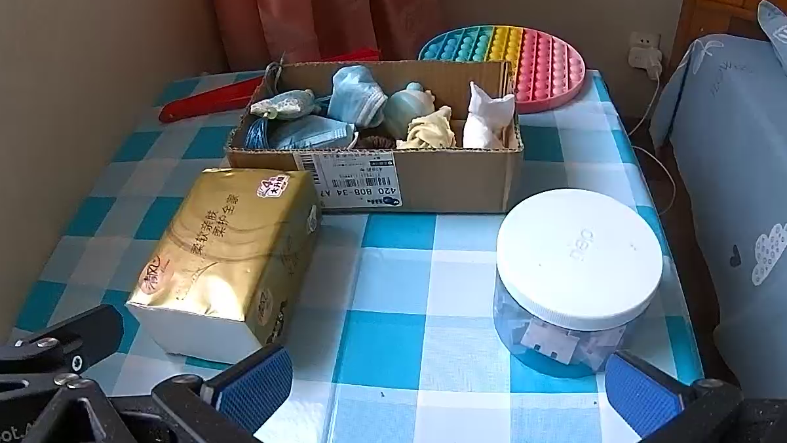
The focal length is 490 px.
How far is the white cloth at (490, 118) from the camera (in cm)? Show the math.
True span ≈ 3.4 cm
Edge pixels: (468, 115), (510, 121)
Apparent span = sqrt((510 - 468)^2 + (121 - 115)^2) = 42 px
Depth = focal length * true span / apparent span = 490 * 3.4 / 42 = 39.7 cm
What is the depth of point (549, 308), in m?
0.246
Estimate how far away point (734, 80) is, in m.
0.785
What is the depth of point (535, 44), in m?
0.572
